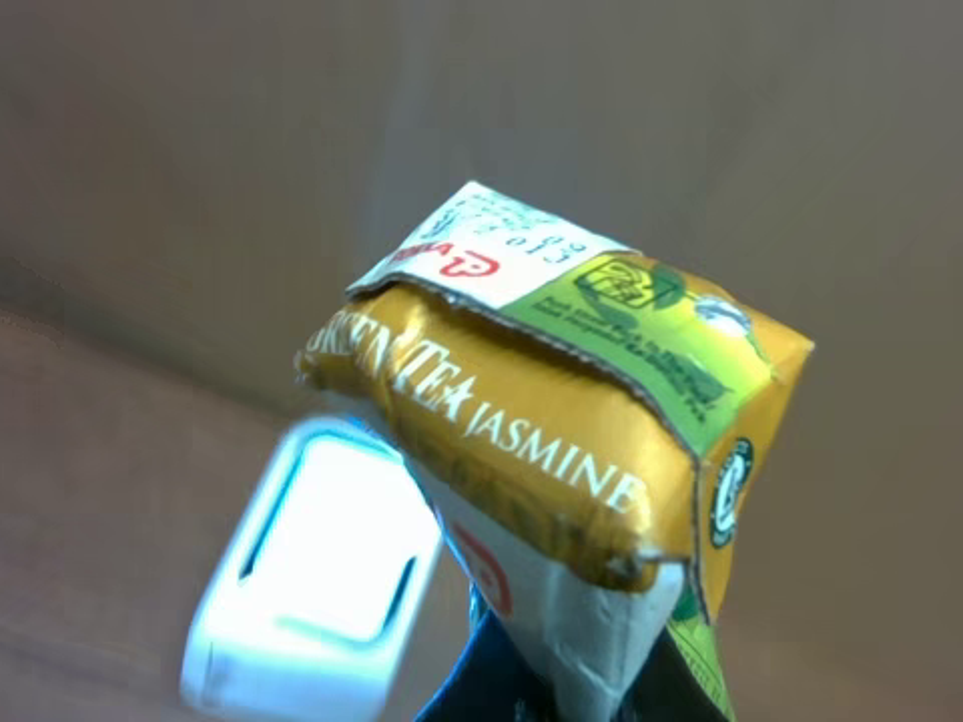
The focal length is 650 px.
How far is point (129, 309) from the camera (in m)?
0.407
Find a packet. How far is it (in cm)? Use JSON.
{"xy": [570, 380], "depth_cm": 6.5}
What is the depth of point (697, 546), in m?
0.066
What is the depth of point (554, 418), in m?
0.064
